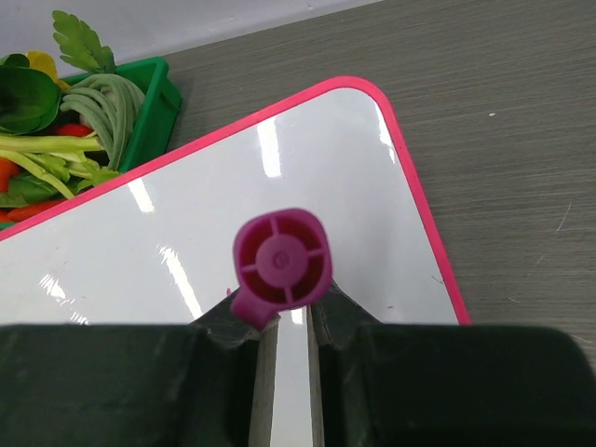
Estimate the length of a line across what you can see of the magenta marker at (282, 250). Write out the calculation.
Real size ~ 1.9 cm
Edges: (280, 310), (285, 210)
Apparent size = sqrt((285 - 280)**2 + (310 - 210)**2) = 100 px
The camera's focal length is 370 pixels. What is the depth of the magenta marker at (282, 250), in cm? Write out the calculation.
Distance from the camera = focal length * real size / apparent size = 370 * 1.9 / 100 = 7.0 cm
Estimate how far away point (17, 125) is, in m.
0.427
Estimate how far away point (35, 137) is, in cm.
42.0
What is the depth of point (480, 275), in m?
0.294
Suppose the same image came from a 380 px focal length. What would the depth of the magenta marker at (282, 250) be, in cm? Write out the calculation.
Distance from the camera = focal length * real size / apparent size = 380 * 1.9 / 100 = 7.2 cm
